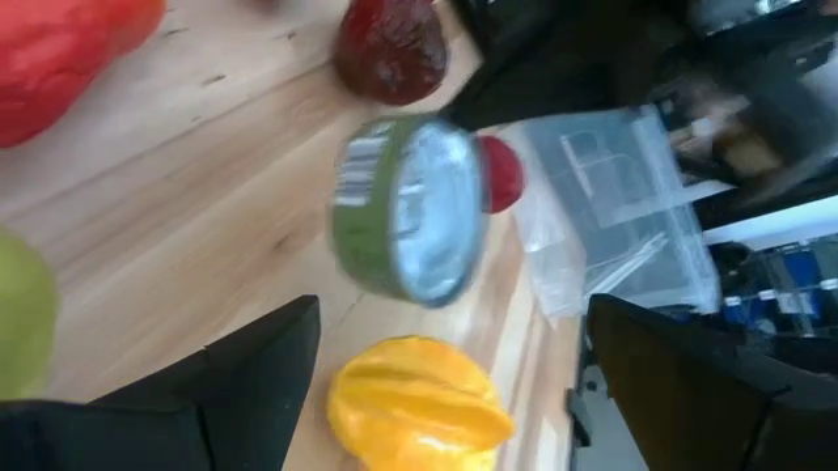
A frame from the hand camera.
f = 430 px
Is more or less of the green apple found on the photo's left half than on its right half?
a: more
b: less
a: more
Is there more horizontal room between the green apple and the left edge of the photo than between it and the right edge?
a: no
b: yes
a: no
